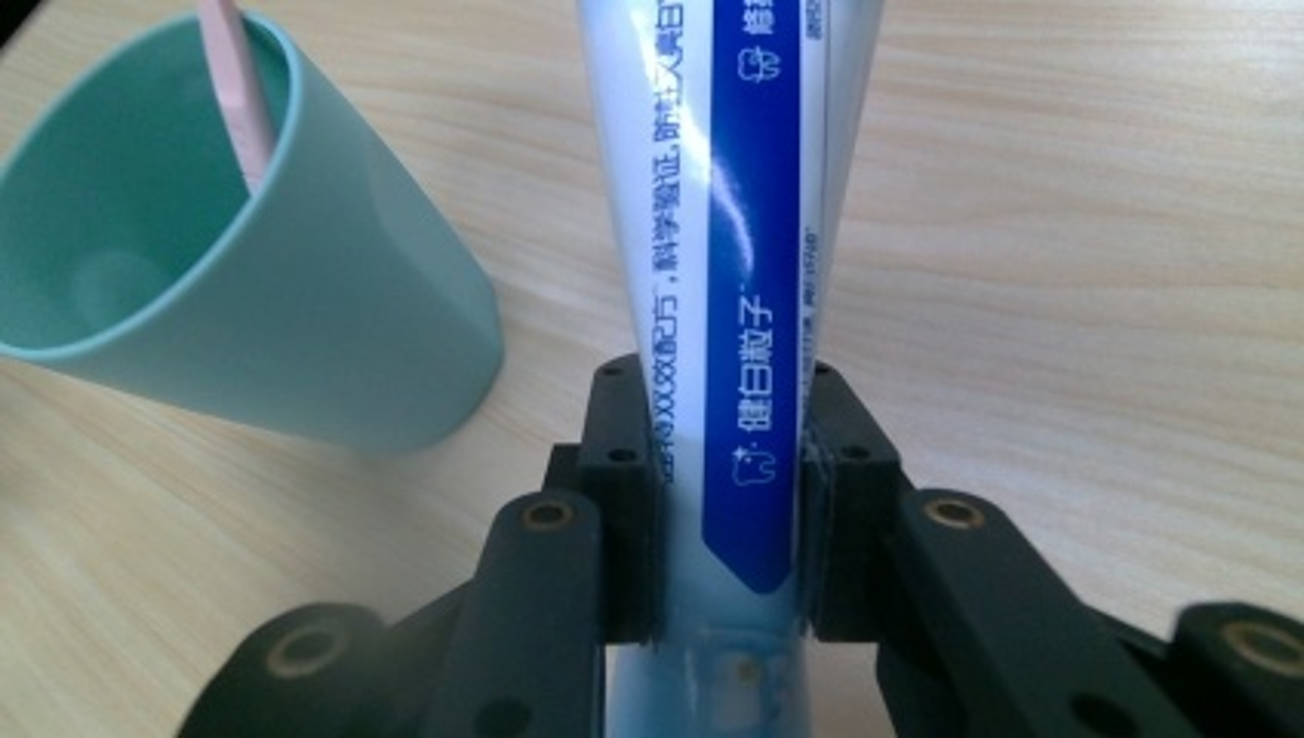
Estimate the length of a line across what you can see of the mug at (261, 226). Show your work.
Actual size ≈ 8.0 cm
Endpoints: (209, 414), (309, 59)
Size in pixels = sqrt((309 - 209)^2 + (414 - 59)^2) = 369 px
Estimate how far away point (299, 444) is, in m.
0.22
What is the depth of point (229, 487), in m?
0.23
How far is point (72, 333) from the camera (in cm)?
15.0
